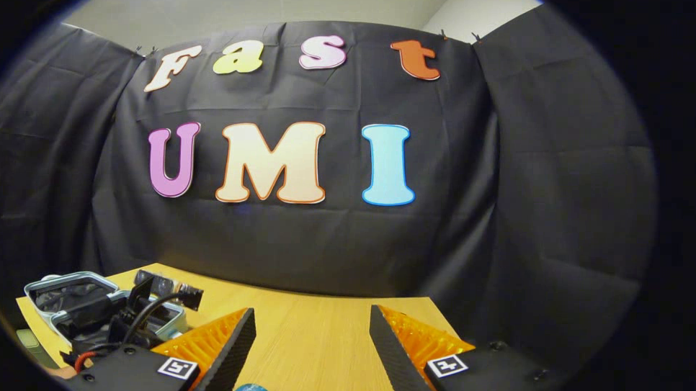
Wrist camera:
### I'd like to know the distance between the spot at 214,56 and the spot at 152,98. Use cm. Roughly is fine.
37 centimetres

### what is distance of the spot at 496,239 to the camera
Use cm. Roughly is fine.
81 centimetres

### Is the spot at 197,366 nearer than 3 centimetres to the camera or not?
no

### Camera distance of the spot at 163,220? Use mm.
677 millimetres

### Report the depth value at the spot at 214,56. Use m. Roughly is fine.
0.75 metres

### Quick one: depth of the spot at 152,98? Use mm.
699 millimetres

